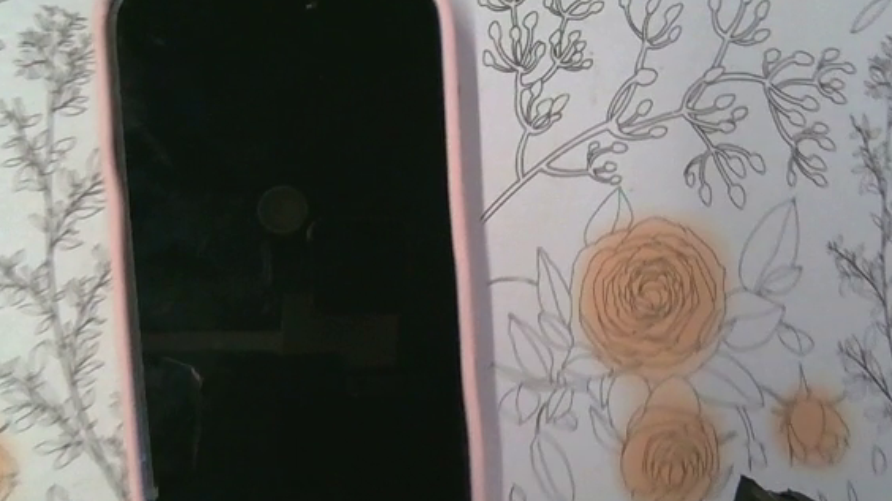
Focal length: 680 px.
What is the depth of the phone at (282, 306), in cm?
14.7
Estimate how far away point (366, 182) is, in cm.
14.9
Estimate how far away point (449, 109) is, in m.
0.149
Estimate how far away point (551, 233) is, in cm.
16.3
